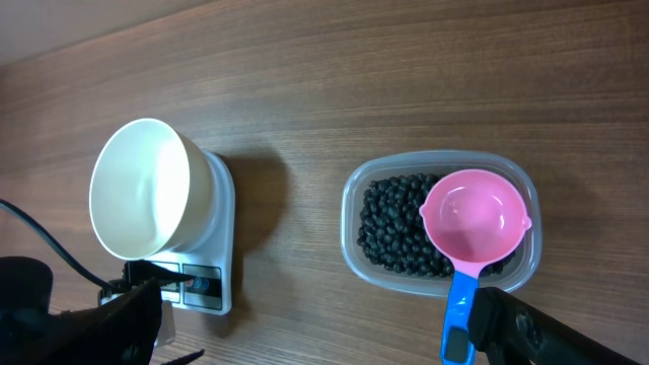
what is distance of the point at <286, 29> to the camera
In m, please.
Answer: 0.462 metres
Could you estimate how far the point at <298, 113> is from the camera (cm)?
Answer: 43.3 centimetres
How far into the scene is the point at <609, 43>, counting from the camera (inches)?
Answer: 12.2 inches
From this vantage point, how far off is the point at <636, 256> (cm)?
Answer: 27.8 centimetres
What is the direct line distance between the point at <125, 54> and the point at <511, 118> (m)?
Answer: 0.638 metres
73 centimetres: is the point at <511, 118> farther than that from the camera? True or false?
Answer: False
